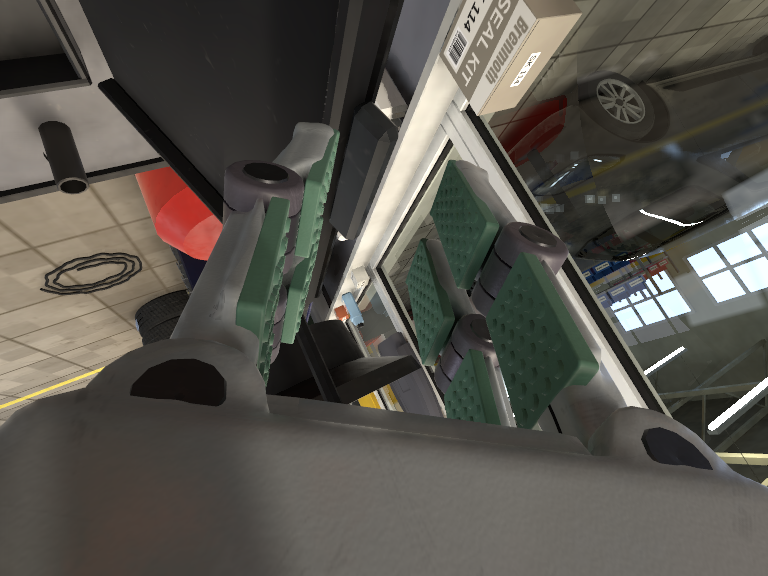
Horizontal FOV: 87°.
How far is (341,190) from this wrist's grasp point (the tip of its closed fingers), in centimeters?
5.9

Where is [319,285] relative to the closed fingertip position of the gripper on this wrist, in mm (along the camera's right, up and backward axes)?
(-49, -14, -192)

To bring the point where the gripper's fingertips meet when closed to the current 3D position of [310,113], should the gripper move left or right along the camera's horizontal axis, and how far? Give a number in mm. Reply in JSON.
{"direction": "left", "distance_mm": 30}

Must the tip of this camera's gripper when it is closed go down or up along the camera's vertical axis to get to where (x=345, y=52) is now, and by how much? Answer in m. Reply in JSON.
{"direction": "up", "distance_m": 0.052}

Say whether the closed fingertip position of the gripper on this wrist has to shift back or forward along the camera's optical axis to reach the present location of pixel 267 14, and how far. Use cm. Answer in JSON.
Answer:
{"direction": "forward", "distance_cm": 2.6}

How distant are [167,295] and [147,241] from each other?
83.2 cm

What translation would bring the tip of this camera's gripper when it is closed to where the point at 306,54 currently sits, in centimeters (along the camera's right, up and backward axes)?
(-2.7, 7.3, -2.5)

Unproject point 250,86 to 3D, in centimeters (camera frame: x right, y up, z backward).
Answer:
(-6.6, 10.0, -19.9)

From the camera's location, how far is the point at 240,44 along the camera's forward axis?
0.595 feet

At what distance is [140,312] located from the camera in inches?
123.64

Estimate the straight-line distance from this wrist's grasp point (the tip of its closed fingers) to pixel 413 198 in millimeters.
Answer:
1238

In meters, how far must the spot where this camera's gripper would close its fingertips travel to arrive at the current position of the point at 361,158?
0.04

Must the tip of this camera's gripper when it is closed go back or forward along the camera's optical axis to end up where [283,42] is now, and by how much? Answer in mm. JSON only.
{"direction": "forward", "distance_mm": 30}

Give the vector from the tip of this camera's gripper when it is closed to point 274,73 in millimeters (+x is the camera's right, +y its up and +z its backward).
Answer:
(-46, 78, -48)

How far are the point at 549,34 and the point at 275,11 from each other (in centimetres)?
66.4

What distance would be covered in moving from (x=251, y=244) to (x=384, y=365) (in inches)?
33.43

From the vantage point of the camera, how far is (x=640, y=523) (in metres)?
0.04

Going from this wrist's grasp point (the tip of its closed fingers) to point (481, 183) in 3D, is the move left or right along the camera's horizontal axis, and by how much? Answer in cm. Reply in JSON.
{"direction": "right", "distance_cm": 3.0}

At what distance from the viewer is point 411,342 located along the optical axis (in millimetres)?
1796

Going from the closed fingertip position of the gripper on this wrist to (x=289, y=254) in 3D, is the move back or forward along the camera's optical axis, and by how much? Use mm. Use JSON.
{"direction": "back", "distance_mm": 38}
